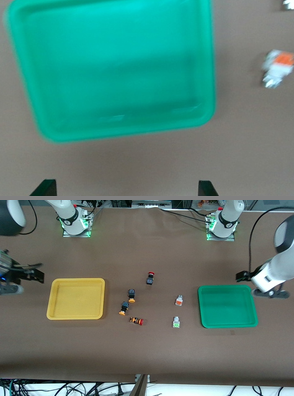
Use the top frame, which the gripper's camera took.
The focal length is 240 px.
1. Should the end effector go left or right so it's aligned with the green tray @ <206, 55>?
Right, I think.
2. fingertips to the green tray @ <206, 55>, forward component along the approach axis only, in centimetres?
Around 25.3 centimetres to go.
